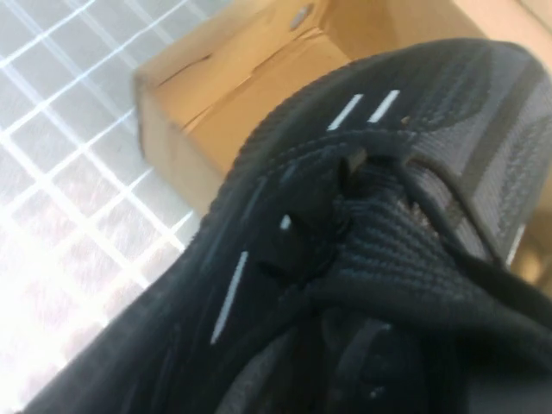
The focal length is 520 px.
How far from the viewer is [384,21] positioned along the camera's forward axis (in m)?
0.418

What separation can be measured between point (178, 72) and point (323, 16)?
0.189 meters

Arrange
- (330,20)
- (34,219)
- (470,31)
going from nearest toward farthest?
(470,31) → (34,219) → (330,20)

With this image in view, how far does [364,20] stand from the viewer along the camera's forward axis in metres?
0.433

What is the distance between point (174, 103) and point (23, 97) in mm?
142

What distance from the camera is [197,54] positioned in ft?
1.095

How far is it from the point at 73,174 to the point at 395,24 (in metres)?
0.280

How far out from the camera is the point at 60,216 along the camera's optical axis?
1.325ft

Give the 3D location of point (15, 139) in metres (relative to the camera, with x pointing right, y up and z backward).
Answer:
(-0.200, 0.059, -0.413)

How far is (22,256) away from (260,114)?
22.0cm

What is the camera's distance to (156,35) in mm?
461

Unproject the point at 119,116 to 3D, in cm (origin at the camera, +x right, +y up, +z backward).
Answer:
(-12.4, 8.1, -43.4)

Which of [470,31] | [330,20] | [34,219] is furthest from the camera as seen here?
[330,20]

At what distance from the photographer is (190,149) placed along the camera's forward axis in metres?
0.312

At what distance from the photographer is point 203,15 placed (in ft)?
1.562

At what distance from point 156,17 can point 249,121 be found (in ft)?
0.423

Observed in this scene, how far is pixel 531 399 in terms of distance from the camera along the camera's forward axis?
70 millimetres

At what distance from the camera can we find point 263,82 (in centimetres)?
45.5

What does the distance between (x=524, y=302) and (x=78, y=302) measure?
1.149 feet

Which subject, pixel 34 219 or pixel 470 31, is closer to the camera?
pixel 470 31

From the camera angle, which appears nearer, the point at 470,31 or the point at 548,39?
the point at 470,31

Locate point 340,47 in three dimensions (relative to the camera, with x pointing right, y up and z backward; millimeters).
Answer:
(65, 151, -473)
